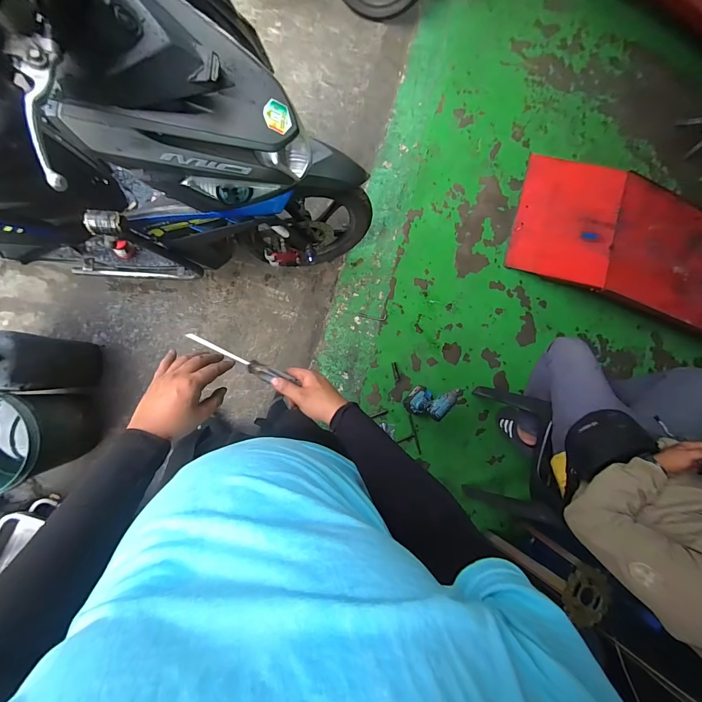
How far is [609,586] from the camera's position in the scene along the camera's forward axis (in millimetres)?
1200

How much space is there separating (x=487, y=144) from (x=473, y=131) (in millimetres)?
89

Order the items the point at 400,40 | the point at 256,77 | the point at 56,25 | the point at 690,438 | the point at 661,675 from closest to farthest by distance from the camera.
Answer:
the point at 56,25
the point at 256,77
the point at 690,438
the point at 661,675
the point at 400,40

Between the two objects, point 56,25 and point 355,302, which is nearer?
point 56,25

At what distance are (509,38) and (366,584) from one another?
7.646 feet

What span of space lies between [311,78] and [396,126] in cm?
44.5

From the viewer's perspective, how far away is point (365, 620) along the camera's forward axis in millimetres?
195

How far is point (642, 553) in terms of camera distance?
0.746m

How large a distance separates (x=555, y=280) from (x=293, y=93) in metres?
1.495

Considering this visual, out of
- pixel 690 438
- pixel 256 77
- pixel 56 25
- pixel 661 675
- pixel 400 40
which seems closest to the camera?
pixel 56 25

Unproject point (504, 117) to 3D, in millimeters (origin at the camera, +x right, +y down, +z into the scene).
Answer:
(730, -1107, 1548)

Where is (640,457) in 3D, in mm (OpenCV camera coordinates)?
(762, 281, 859)

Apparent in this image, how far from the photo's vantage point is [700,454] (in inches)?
32.14

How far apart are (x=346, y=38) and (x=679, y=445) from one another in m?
1.969

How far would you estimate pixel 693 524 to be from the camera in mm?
767

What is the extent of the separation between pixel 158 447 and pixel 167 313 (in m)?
1.119

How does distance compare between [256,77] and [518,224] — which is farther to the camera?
[518,224]

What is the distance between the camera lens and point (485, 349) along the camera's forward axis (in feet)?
4.995

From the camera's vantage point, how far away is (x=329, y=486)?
364 millimetres

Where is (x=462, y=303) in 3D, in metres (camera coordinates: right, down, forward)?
(0.506, -0.216, 1.487)

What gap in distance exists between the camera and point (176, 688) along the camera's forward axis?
16.9cm

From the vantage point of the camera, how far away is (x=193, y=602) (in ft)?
0.702
